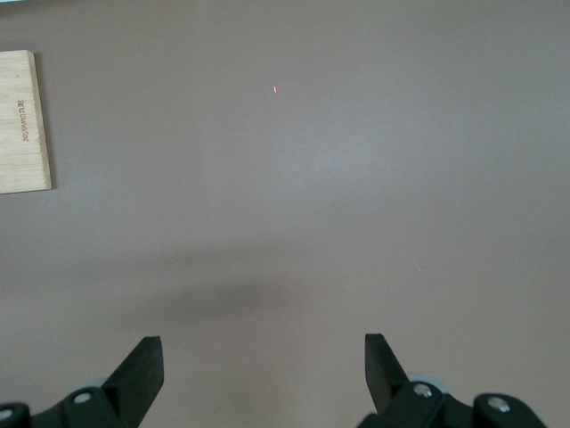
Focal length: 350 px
Q1. If I'm looking through this camera, how far away is the point at (21, 124)?
A1. around 59.7 centimeters

Q2. Can you tell how far the point at (212, 300) is from the camera?
A2. around 62.1 centimeters

Q3. What is the direct line distance between the point at (21, 124) and the point at (306, 162)?
A3. around 50.3 centimeters

Q4. Could you estimate how far the point at (522, 144) is from the camera?
A4. around 60.2 centimeters

Q5. If you measured straight from the point at (100, 27) to the point at (37, 126) with a ruler, what would you get?
A5. around 20.5 centimeters

